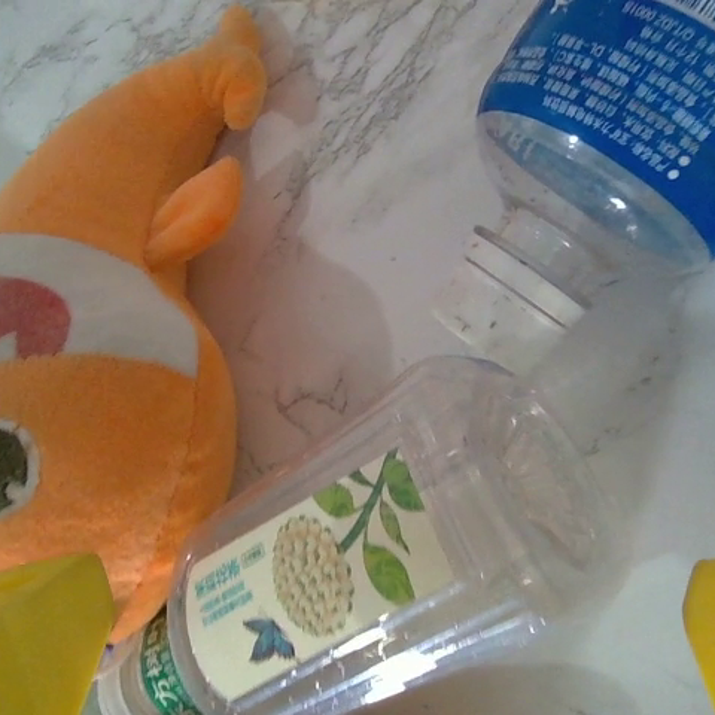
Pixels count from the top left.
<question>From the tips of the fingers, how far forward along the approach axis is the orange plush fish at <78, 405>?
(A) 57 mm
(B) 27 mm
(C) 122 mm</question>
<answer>A</answer>
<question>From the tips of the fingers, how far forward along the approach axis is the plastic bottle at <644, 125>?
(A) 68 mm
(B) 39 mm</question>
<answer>B</answer>
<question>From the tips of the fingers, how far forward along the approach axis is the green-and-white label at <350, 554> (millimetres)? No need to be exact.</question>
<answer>19 mm</answer>
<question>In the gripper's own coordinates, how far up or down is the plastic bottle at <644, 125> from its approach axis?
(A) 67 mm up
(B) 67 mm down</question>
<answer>A</answer>
